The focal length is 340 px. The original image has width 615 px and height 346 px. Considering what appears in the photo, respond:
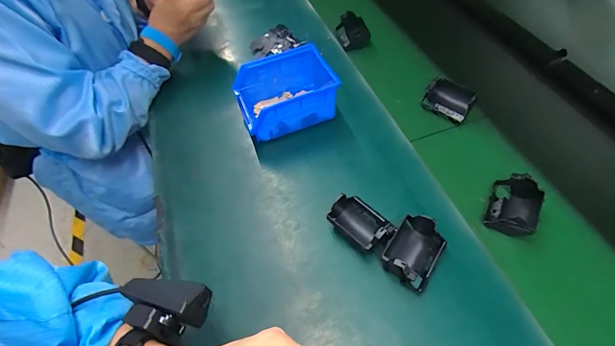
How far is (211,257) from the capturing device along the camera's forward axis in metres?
0.413

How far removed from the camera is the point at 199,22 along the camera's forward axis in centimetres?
57.4

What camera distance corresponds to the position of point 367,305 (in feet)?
1.166

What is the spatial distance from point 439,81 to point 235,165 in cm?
34.0

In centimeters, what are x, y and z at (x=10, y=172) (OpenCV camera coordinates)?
(-59.2, -0.1, 68.4)

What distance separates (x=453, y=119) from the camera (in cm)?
51.9

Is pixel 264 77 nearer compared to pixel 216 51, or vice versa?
pixel 264 77

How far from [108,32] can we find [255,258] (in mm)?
514

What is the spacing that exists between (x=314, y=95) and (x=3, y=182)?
1.443m

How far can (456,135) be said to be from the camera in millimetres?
500

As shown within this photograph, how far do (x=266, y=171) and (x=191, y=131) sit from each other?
0.157 m

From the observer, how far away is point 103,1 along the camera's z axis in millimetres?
625

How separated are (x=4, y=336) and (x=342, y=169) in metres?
0.369

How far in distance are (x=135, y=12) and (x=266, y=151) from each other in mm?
446

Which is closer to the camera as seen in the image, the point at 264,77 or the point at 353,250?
the point at 353,250

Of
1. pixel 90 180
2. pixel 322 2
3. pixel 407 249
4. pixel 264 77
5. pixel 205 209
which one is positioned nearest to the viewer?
pixel 407 249

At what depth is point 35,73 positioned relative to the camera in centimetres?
45.6

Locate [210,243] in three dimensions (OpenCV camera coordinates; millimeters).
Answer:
(-122, 90, 426)

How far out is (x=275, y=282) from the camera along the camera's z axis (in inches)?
14.92

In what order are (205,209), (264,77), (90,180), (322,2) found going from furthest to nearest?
(322,2)
(90,180)
(264,77)
(205,209)

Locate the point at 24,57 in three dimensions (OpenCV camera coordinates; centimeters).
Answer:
(-36.7, -15.0, 44.8)

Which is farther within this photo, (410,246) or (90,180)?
(90,180)

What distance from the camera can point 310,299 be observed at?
0.359 m
